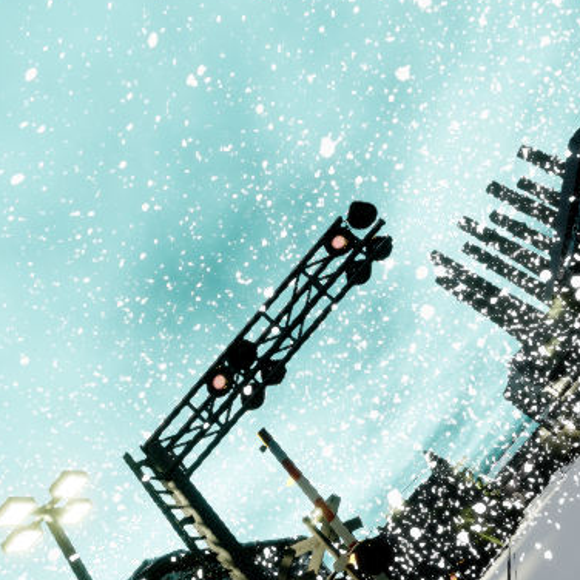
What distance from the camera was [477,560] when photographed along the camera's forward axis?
56947 mm

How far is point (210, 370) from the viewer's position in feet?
35.9

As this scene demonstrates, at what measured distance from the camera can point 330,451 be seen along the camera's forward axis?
24.5 feet

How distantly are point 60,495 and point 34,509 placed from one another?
62 cm

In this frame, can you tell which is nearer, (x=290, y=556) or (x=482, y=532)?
(x=290, y=556)

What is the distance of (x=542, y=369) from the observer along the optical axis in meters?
70.9

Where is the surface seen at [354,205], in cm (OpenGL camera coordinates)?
(147, 183, -1125)

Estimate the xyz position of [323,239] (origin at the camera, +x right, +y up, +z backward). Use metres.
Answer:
(0.82, 1.13, -11.88)

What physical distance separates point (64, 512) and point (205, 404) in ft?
15.4

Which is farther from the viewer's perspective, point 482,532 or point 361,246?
point 482,532

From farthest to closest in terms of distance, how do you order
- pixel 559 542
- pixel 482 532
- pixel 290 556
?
1. pixel 482 532
2. pixel 559 542
3. pixel 290 556

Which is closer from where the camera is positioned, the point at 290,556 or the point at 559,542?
the point at 290,556

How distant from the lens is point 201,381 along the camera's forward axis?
1166cm

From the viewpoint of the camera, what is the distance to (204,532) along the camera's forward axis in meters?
11.0

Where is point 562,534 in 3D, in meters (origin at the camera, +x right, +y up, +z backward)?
(12.47, -11.21, -20.98)

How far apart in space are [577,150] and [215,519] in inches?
987

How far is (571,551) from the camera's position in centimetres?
1580

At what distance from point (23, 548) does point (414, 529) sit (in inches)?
388

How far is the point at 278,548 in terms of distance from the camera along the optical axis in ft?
130

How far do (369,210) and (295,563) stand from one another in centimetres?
4156

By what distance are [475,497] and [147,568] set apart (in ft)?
169

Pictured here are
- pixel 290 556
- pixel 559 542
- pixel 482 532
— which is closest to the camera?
pixel 290 556

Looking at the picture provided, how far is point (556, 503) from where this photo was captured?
37786 millimetres
